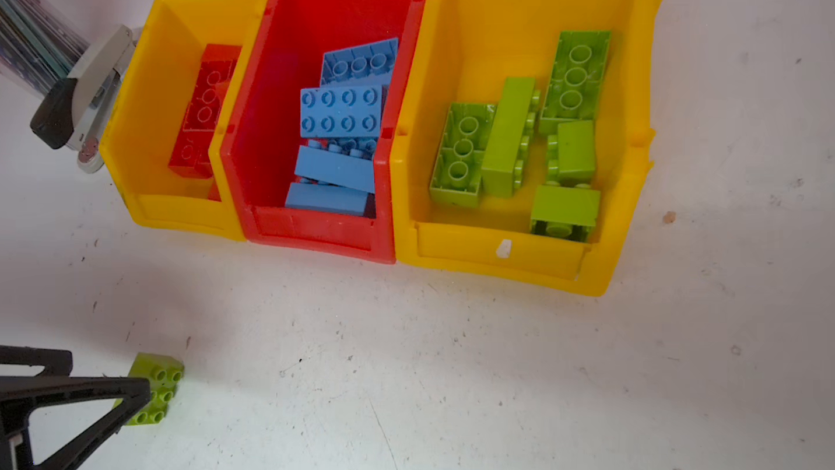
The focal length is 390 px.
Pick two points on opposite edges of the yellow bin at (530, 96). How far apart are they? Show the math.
Actual size: about 12.1 cm
Endpoints: (410, 75), (649, 117)
Size in pixels = sqrt((649 - 410)^2 + (117 - 75)^2) = 243 px
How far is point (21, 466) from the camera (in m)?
0.19
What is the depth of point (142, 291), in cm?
36.1
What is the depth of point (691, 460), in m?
0.21
